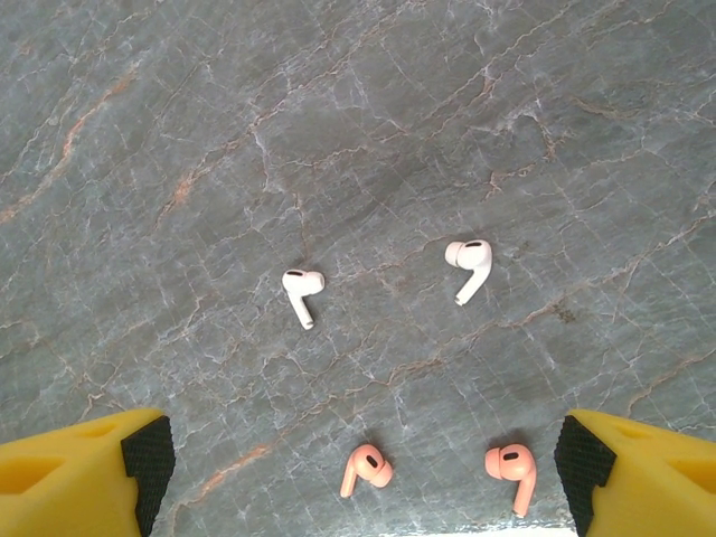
Going by the picture, should the pink earbud at pixel <510, 463> be shifted left or right to make it less off-centre?
Answer: left
Should a centred tool travel towards or away from the right side of the frame to grab the pink earbud at pixel <510, 463>?
Answer: towards
